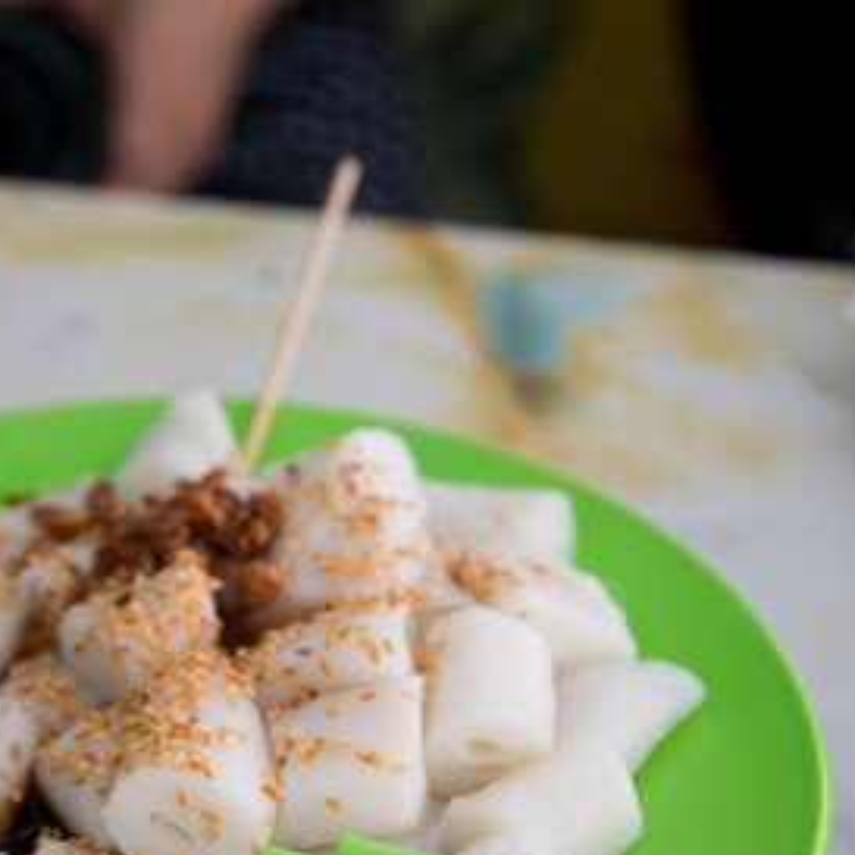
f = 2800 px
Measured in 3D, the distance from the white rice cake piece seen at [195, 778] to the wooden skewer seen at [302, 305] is 16 centimetres.
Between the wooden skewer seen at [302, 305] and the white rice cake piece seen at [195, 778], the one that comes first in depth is the white rice cake piece.
